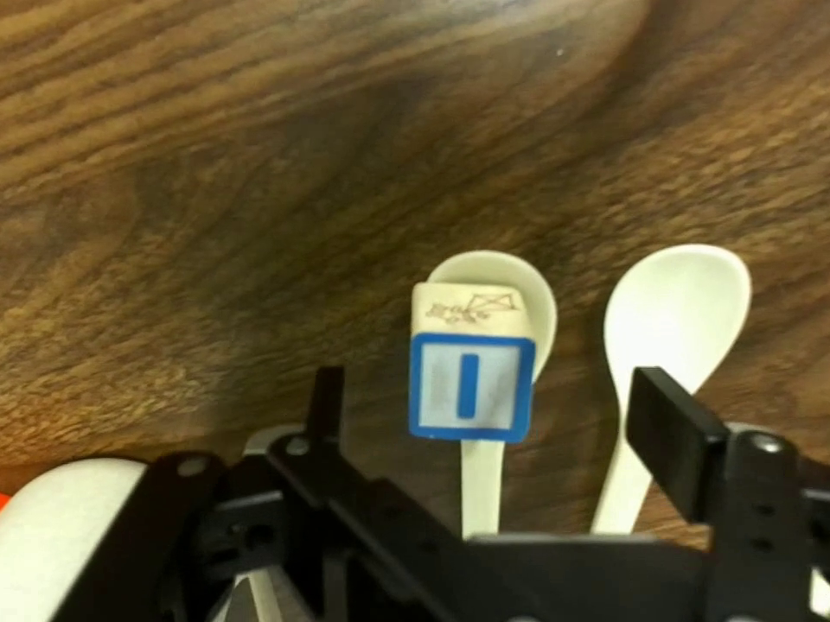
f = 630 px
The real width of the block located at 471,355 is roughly 2.9 centimetres.
